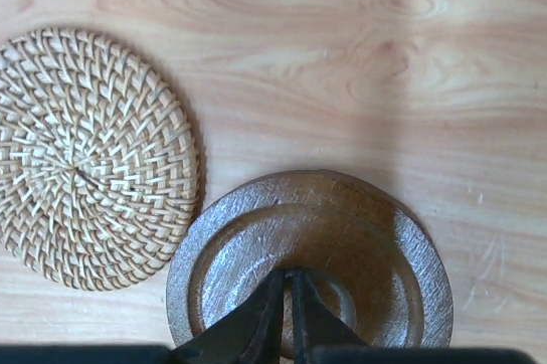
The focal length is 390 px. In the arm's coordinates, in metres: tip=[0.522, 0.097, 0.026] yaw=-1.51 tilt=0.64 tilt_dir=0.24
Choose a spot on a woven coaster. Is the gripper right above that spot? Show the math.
Woven coaster: at (81, 157)
Where the gripper would land: (289, 278)
Offset right in the image ≈ -0.080 m
Offset up in the image ≈ 0.045 m
Image right, in the arm's axes = (cos(yaw), sin(yaw)) = (cos(-1.51), sin(-1.51)) = (0.061, -0.998)
Image up, in the arm's axes = (-sin(yaw), cos(yaw)) = (0.998, 0.061)
Move = offset right * image right + offset up * image up = -0.080 * (0.061, -0.998) + 0.045 * (0.998, 0.061) = (0.040, 0.083) m
Goal = tip + move = (0.522, 0.097) + (0.040, 0.083) = (0.562, 0.180) m
Length of the move = sqrt(0.040^2 + 0.083^2) = 0.092 m
Lined up (within 0.02 m)? 0.092 >= 0.02, so no
